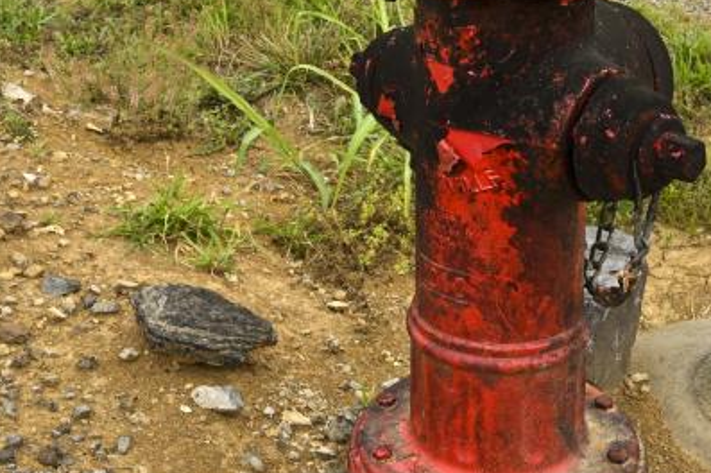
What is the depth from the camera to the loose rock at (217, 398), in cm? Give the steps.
Edges: (190, 398), (243, 400)
True size across the view ≈ 9.3 cm
Apparent size = √((243 - 190)² + (400 - 398)²) = 53 px
Focal length ≈ 1230 px
Distance = focal length × true size / apparent size = 1230 × 9.3 / 53 = 215.8 cm
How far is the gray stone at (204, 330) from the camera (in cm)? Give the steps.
Edges: (133, 311), (277, 337)
True size across the view ≈ 27.2 cm
Apparent size = √((277 - 133)² + (337 - 311)²) = 146 px
Distance = focal length × true size / apparent size = 1230 × 27.2 / 146 = 229.2 cm
